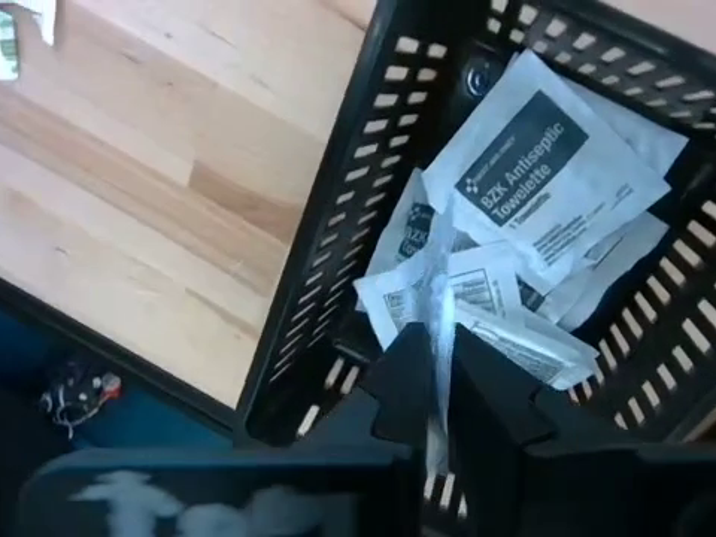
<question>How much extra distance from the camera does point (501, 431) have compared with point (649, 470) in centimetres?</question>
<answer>3.2</answer>
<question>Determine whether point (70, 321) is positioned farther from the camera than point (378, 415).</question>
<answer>yep</answer>
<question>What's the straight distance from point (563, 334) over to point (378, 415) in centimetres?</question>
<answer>11.3</answer>
